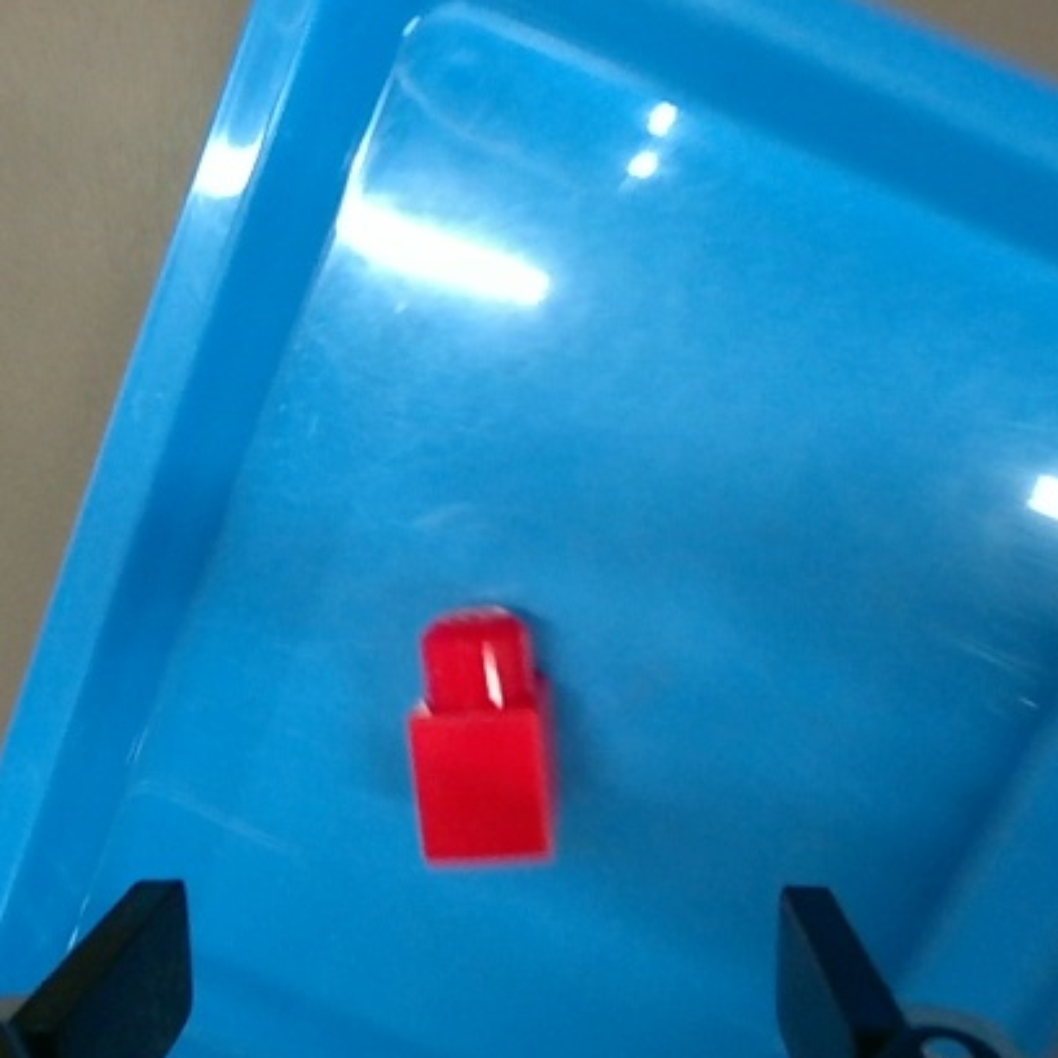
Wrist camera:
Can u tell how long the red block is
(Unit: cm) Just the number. 5.9
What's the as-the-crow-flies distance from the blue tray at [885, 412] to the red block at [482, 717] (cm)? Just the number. 12.0
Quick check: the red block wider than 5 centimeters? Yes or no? no
